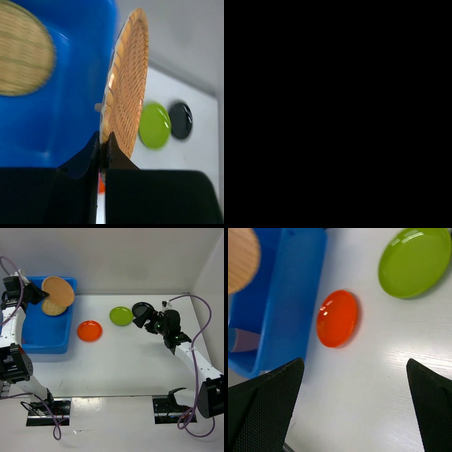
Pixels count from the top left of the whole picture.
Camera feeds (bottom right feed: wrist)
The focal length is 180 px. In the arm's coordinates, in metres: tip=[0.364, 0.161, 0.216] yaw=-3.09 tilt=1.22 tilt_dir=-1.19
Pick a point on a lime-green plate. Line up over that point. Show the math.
Lime-green plate: pixel (415, 261)
Where the gripper would land: (441, 371)
Gap right in the image ≈ -0.026 m
Gap up in the image ≈ 0.210 m
Image right, in the arm's axes = (cos(yaw), sin(yaw)) = (cos(-3.09), sin(-3.09)) = (-0.999, -0.052)
Image up, in the arm's axes = (-sin(yaw), cos(yaw)) = (0.052, -0.999)
Move = gap right × image right + gap up × image up = -0.026 × (-0.999, -0.052) + 0.210 × (0.052, -0.999) = (0.037, -0.208) m
Target = tip + move = (0.364, 0.161) + (0.037, -0.208) = (0.401, -0.047) m
Distance to move = √(0.037² + (-0.208)²) = 0.211 m
Lined up before the move (within 0.02 m)? 0.211 ≥ 0.02, so no
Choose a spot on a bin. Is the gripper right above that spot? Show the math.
Bin: pixel (292, 288)
Where the gripper would land: (441, 371)
Gap right in the image ≈ -0.331 m
Gap up in the image ≈ 0.222 m
Image right, in the arm's axes = (cos(yaw), sin(yaw)) = (cos(-3.09), sin(-3.09)) = (-0.999, -0.052)
Image up, in the arm's axes = (-sin(yaw), cos(yaw)) = (0.052, -0.999)
Move = gap right × image right + gap up × image up = -0.331 × (-0.999, -0.052) + 0.222 × (0.052, -0.999) = (0.342, -0.205) m
Target = tip + move = (0.364, 0.161) + (0.342, -0.205) = (0.706, -0.044) m
Distance to move = √(0.342² + (-0.205)²) = 0.399 m
Lined up (within 0.02 m)? 0.399 ≥ 0.02, so no
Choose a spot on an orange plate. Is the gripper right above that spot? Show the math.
Orange plate: pixel (336, 318)
Where the gripper would land: (441, 371)
Gap right in the image ≈ -0.249 m
Gap up in the image ≈ 0.143 m
Image right, in the arm's axes = (cos(yaw), sin(yaw)) = (cos(-3.09), sin(-3.09)) = (-0.999, -0.052)
Image up, in the arm's axes = (-sin(yaw), cos(yaw)) = (0.052, -0.999)
Move = gap right × image right + gap up × image up = -0.249 × (-0.999, -0.052) + 0.143 × (0.052, -0.999) = (0.256, -0.130) m
Target = tip + move = (0.364, 0.161) + (0.256, -0.130) = (0.620, 0.031) m
Distance to move = √(0.256² + (-0.130)²) = 0.287 m
Lined up (within 0.02 m)? 0.287 ≥ 0.02, so no
